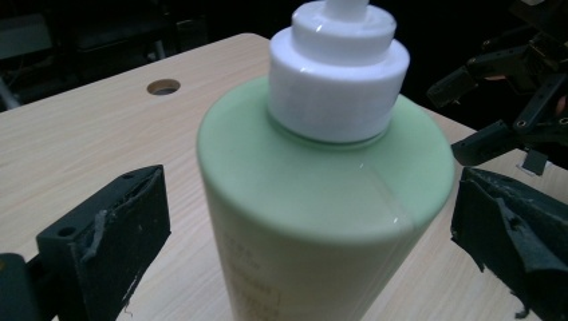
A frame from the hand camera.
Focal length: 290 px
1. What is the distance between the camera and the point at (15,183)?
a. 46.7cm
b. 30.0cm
b.
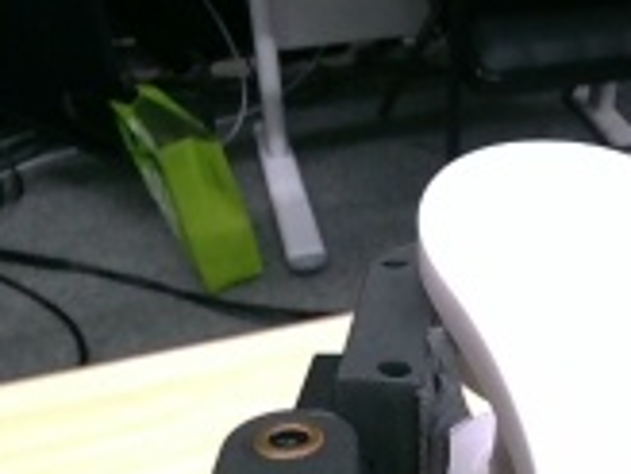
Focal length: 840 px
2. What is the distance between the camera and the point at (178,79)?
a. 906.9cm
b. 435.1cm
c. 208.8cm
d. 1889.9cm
c.
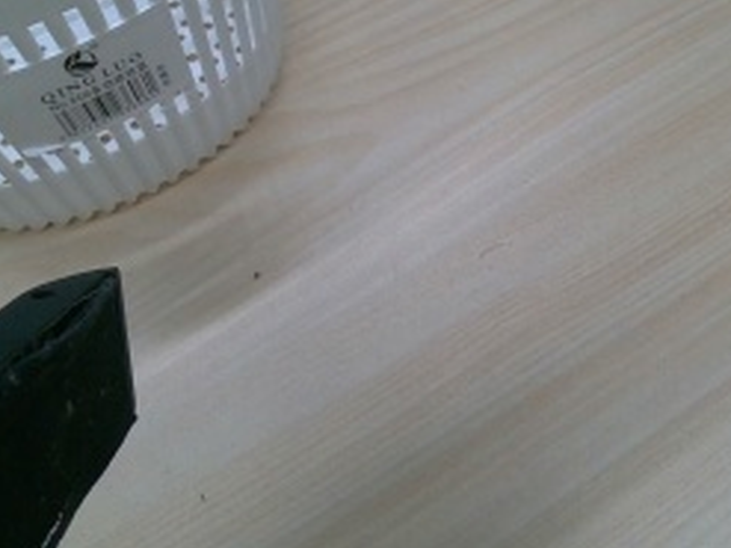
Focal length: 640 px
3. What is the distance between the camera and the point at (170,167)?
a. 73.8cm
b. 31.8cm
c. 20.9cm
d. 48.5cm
c.
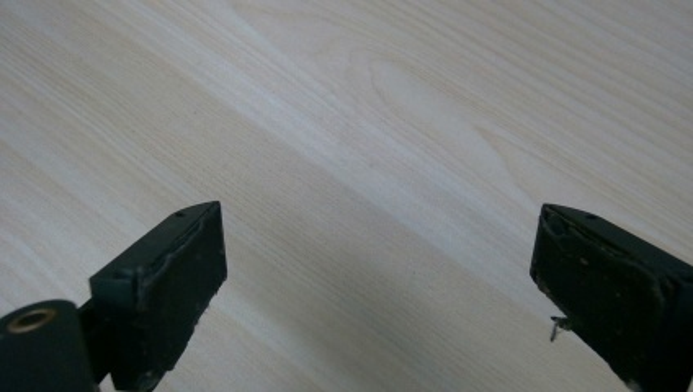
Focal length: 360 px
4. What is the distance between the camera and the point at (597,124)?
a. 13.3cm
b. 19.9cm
b.
